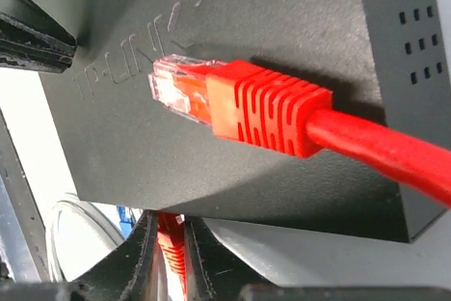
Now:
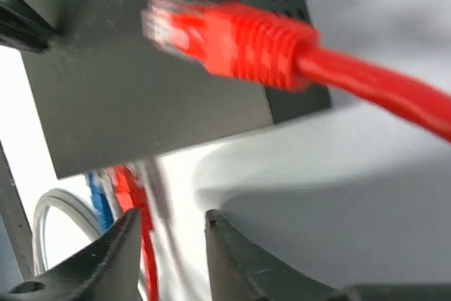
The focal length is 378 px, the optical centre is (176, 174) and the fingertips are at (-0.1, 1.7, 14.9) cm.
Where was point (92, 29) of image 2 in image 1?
[125, 50]
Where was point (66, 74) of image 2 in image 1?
[91, 93]
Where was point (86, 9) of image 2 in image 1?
[118, 24]
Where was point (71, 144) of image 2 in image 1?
[97, 171]
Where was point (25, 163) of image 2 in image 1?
[38, 160]
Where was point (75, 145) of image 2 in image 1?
[101, 172]
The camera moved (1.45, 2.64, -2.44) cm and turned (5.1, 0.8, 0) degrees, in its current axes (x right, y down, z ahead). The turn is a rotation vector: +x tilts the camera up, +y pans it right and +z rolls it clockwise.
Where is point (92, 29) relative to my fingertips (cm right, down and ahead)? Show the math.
Match in image 1: (125, 50)
Lens distortion: small
Corrected for the turn = (125, 50) rotated by (-5.1, -0.8, 0) degrees = (121, 86)
Parallax in y = 86 − 29 = 57 px
Pixels from centre = 86 − 174 = -88 px
Depth = (focal length × move down − pixels from centre × move ahead) / parallax = (378 × 2.64 − (-88) × (-2.44)) / 57 = (997.92 − 214.72) / 57 = 783.2 / 57 = 13.7 cm
Right of the camera = (x − centre x) × depth / focal length = (92 − 176) × 13.7 / 378 = -3.0 cm
Down from the camera = (y − centre y) × depth / focal length = (29 − 174) × 13.7 / 378 = -5.3 cm
Offset = (right, down, depth) − fingertips = (-3.0, -5.3, 13.7) − (-0.1, 1.7, 14.9) = (-2.9, -7.0, -1.2) cm
Would the fingertips close on that exact spot? no
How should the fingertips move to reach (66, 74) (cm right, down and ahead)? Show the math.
Match in image 1: (91, 93)
Lens distortion: small
Corrected for the turn = (91, 93) rotated by (-5.1, -0.8, 0) degrees = (87, 127)
Parallax in y = 127 − 74 = 53 px
Pixels from centre = 127 − 174 = -47 px
Depth = (focal length × move down − pixels from centre × move ahead) / parallax = (378 × 2.64 − (-47) × (-2.44)) / 53 = (997.92 − 114.68) / 53 = 883.24 / 53 = 16.7 cm
Right of the camera = (x − centre x) × depth / focal length = (66 − 176) × 16.7 / 378 = -4.9 cm
Down from the camera = (y − centre y) × depth / focal length = (74 − 174) × 16.7 / 378 = -4.4 cm
Offset = (right, down, depth) − fingertips = (-4.9, -4.4, 16.7) − (-0.1, 1.7, 14.9) = (-4.8, -6.1, 1.8) cm
Would the fingertips close on that exact spot? no
